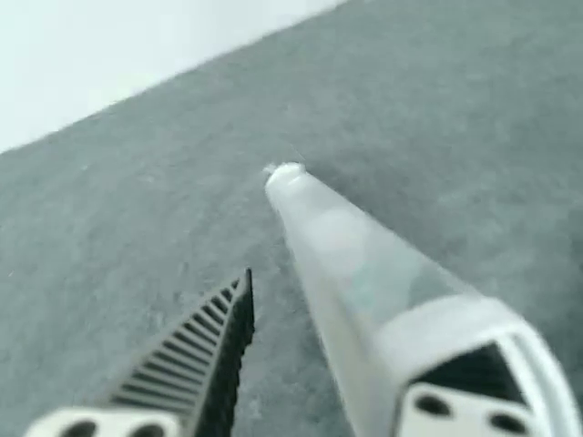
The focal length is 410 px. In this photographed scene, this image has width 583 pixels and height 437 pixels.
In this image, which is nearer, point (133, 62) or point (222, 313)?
point (222, 313)

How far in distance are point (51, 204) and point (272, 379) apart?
24.0cm

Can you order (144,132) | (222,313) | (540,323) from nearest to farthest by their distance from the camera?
(222,313) → (540,323) → (144,132)

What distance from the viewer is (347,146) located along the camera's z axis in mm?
335

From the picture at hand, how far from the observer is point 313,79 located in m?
0.366

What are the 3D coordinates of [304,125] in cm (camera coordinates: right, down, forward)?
(1.2, -8.1, 34.9)

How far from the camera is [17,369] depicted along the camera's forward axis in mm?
303

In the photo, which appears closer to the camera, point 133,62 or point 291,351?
point 291,351

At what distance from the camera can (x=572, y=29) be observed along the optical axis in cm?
34.9

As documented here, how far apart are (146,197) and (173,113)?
84 mm

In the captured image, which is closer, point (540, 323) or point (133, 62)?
point (540, 323)

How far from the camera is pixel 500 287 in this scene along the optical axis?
27.8 centimetres

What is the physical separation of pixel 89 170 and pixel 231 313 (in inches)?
12.18

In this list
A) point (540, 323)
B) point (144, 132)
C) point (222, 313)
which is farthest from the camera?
point (144, 132)

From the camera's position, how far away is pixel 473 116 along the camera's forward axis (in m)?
0.329

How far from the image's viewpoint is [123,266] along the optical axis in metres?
0.323

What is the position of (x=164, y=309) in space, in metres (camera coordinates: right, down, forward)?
(-0.094, 0.066, 0.305)

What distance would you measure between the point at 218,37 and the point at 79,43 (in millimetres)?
122

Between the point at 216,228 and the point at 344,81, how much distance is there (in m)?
0.170

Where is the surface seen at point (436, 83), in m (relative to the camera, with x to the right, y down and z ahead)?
(0.122, -0.115, 0.345)

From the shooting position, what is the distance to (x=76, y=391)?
29.1 centimetres

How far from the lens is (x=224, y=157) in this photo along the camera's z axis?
348 millimetres

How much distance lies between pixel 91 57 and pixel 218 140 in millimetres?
145
